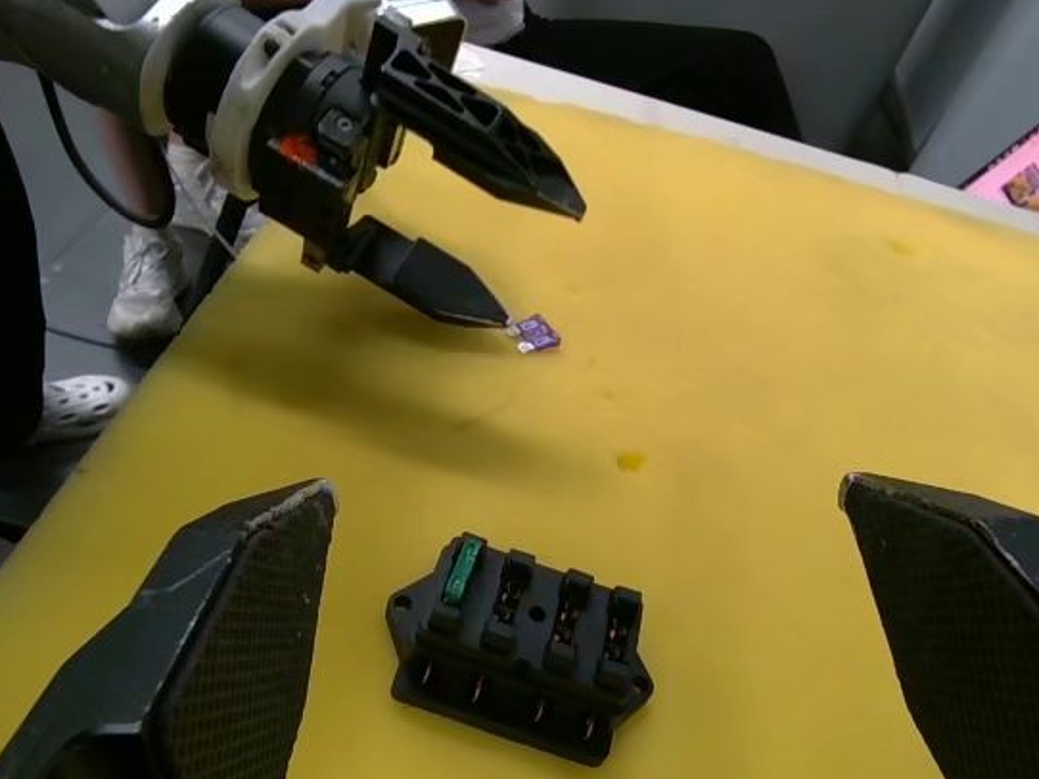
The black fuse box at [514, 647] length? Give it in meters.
0.084
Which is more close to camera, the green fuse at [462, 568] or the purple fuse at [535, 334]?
green fuse
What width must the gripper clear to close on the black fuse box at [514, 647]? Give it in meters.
0.047
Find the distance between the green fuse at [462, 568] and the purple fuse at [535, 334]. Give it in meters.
0.155
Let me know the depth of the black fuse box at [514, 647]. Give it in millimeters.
204
